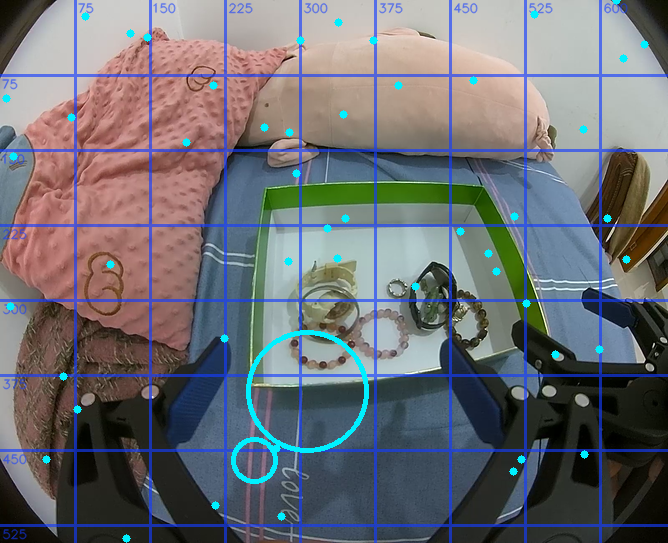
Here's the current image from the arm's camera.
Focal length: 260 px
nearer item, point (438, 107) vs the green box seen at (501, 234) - The green box seen at (501, 234)
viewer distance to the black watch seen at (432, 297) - 0.27 metres
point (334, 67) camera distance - 0.33 metres
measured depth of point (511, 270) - 0.24 metres
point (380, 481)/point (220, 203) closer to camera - Point (380, 481)
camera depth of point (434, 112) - 0.33 metres
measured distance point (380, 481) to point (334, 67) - 0.56 metres
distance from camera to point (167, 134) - 0.26 metres
